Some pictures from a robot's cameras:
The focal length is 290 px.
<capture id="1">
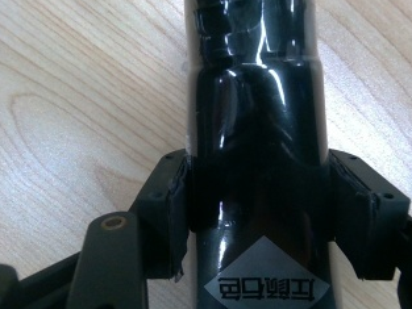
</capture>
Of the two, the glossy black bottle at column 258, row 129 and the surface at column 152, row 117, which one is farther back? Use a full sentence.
Comparing the glossy black bottle at column 258, row 129 with the surface at column 152, row 117, the object at greater depth is the surface at column 152, row 117.
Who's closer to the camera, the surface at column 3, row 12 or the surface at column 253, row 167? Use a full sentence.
Looking at the surface at column 3, row 12 and the surface at column 253, row 167, the camera sits closer to the surface at column 253, row 167.
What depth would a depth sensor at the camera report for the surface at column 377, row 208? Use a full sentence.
The distance from the camera to the surface at column 377, row 208 is 6.3 centimetres.
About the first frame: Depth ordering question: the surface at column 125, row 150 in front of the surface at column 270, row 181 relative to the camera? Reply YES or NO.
NO
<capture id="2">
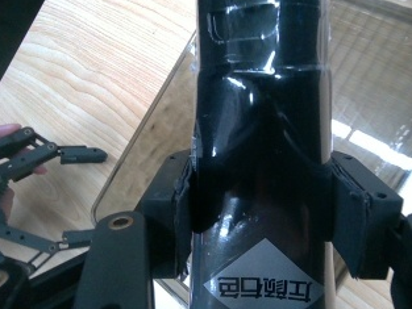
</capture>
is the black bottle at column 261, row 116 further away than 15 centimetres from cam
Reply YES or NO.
NO
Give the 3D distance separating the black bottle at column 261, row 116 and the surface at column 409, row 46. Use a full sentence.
Taking depth into account, the black bottle at column 261, row 116 and the surface at column 409, row 46 are 20.2 centimetres apart.
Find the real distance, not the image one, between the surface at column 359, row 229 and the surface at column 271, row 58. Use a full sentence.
The vector from the surface at column 359, row 229 to the surface at column 271, row 58 has a length of 5.0 centimetres.
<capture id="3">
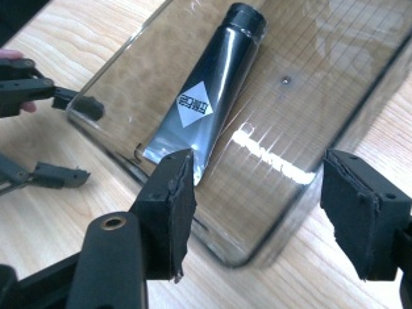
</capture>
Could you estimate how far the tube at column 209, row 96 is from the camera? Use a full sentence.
The depth of the tube at column 209, row 96 is 22.0 centimetres.
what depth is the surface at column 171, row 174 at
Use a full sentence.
The depth of the surface at column 171, row 174 is 8.4 centimetres.
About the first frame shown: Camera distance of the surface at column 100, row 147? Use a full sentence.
The surface at column 100, row 147 has a depth from the camera of 11.4 centimetres.
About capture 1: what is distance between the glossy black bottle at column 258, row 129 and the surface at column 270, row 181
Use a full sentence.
The straight-line distance between the glossy black bottle at column 258, row 129 and the surface at column 270, row 181 is 1.3 centimetres.
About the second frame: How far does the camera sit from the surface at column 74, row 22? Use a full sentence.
The distance from the camera to the surface at column 74, row 22 comes out to 35.3 centimetres.
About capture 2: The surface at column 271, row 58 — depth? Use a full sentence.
The depth of the surface at column 271, row 58 is 7.3 centimetres.
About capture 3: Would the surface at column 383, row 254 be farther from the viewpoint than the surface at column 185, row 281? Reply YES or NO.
NO
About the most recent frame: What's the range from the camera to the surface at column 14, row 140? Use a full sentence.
The surface at column 14, row 140 has a depth from the camera of 32.6 centimetres.
